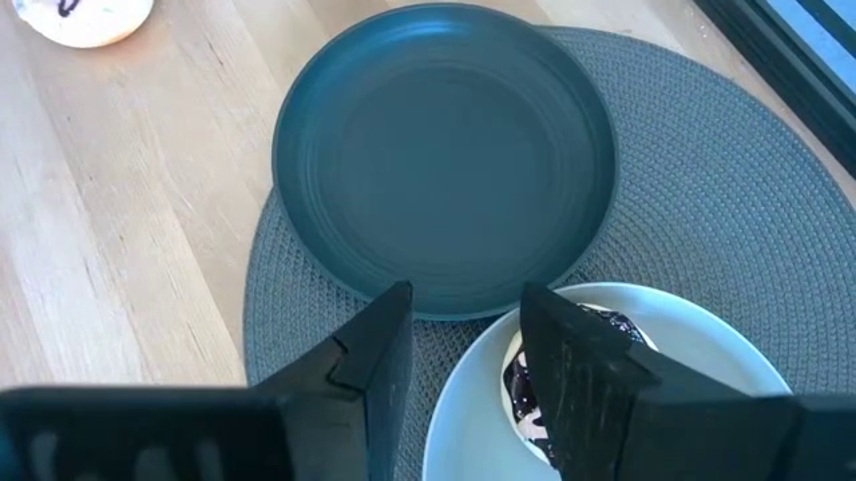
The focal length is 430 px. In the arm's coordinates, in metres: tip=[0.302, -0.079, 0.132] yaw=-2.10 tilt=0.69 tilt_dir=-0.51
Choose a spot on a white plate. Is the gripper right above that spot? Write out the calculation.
White plate: pixel (476, 452)
Where the gripper would land: (448, 355)
Gap right in the picture ≈ 0.014 m
Gap up in the picture ≈ -0.050 m
Picture right, in the arm's axes = (cos(yaw), sin(yaw)) = (cos(-2.10), sin(-2.10)) = (-0.505, -0.863)
Picture up, in the arm's axes = (-sin(yaw), cos(yaw)) = (0.863, -0.505)
Move = gap right * picture right + gap up * picture up = 0.014 * (-0.505, -0.863) + (-0.050) * (0.863, -0.505) = (-0.050, 0.013) m
Target = tip + move = (0.302, -0.079) + (-0.050, 0.013) = (0.252, -0.066) m
Distance to move = sqrt((-0.050)^2 + 0.013^2) = 0.052 m
Lined up (within 0.02 m)? 0.052 >= 0.02, so no
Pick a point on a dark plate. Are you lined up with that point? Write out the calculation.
Dark plate: pixel (444, 148)
Where the gripper would land: (448, 355)
Gap right in the picture ≈ -0.002 m
Gap up in the picture ≈ 0.124 m
Picture right, in the arm's axes = (cos(yaw), sin(yaw)) = (cos(-2.10), sin(-2.10)) = (-0.505, -0.863)
Picture up, in the arm's axes = (-sin(yaw), cos(yaw)) = (0.863, -0.505)
Move = gap right * picture right + gap up * picture up = -0.002 * (-0.505, -0.863) + 0.124 * (0.863, -0.505) = (0.108, -0.061) m
Target = tip + move = (0.302, -0.079) + (0.108, -0.061) = (0.410, -0.140) m
Distance to move = sqrt(0.108^2 + (-0.061)^2) = 0.124 m
Lined up (within 0.02 m)? 0.124 >= 0.02, so no
